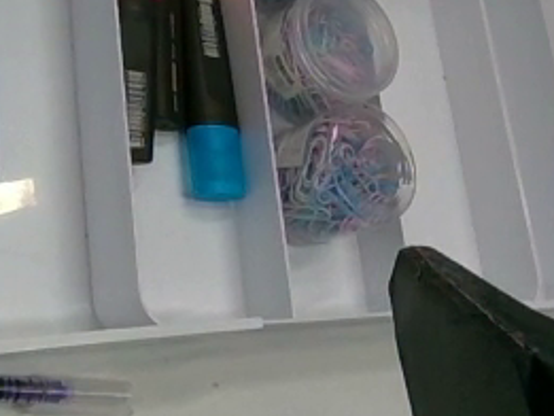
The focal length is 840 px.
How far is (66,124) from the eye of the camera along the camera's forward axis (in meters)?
0.35

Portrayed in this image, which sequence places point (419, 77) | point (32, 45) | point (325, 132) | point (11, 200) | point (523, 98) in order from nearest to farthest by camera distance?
point (11, 200), point (32, 45), point (325, 132), point (419, 77), point (523, 98)

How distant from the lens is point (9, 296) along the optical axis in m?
0.32

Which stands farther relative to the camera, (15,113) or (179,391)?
(179,391)

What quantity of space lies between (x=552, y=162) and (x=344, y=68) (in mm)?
205

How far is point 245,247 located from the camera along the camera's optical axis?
388 mm

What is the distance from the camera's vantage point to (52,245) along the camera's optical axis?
33.2 centimetres

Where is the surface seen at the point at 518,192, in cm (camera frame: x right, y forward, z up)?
(13.8, 49.5, 1.0)

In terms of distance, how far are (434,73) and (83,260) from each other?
280mm

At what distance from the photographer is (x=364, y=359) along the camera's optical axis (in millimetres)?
437

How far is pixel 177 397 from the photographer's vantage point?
35.9 cm

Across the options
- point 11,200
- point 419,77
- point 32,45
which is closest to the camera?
point 11,200

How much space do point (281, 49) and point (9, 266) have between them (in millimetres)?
165

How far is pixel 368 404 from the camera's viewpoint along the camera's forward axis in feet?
1.42

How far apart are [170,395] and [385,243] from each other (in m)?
0.14

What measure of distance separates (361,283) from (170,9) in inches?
6.74

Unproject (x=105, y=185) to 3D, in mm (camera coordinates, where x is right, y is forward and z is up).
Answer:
(-70, 333, 9)

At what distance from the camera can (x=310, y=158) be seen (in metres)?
0.39

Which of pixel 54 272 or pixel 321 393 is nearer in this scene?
pixel 54 272

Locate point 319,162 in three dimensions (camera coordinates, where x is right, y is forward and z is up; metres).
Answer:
(0.019, 0.385, 0.021)

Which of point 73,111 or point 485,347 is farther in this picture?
point 73,111

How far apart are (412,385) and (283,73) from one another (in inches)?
10.87

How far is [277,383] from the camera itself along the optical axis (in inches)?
15.59
